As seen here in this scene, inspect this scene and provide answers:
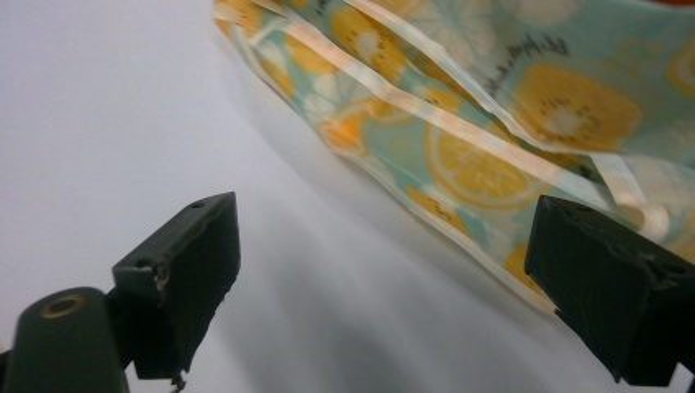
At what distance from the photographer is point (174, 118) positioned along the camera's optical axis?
170mm

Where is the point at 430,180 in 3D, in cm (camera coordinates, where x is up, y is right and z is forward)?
(0.7, 3.6, 15.1)

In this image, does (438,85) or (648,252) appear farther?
(438,85)

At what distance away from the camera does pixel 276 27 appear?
18.5cm

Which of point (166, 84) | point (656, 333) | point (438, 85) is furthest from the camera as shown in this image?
point (166, 84)

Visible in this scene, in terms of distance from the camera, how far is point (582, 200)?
127 millimetres

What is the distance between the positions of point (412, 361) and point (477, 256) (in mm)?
44

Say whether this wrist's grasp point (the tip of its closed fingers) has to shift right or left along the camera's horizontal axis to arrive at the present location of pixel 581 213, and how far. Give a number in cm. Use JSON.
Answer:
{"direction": "right", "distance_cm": 4.4}

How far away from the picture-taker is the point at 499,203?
0.140 m

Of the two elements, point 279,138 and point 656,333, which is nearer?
point 656,333

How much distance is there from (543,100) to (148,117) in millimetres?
174

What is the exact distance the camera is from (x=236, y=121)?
0.555 feet

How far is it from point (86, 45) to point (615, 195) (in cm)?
25.6

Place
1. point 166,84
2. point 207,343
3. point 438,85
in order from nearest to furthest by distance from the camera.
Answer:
1. point 207,343
2. point 438,85
3. point 166,84

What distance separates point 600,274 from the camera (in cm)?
7.0

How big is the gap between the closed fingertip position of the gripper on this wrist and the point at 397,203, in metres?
0.041

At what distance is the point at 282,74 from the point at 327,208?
0.072 m

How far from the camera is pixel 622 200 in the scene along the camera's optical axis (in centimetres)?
11.7

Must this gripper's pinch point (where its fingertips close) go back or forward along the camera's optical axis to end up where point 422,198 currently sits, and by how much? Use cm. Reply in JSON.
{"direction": "forward", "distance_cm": 2.8}

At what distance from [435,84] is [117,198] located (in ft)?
0.481

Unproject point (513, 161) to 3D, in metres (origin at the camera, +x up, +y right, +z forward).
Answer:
(0.014, 0.065, 0.137)

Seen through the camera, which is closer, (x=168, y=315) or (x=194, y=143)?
(x=168, y=315)

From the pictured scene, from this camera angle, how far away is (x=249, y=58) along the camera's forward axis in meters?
0.178

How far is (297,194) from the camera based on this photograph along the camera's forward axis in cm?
15.3

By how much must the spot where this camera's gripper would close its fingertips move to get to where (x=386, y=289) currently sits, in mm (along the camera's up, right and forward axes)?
(-27, 6, 24)

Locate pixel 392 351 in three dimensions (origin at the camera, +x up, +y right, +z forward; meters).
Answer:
(-0.055, 0.017, 0.128)

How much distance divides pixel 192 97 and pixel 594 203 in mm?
179
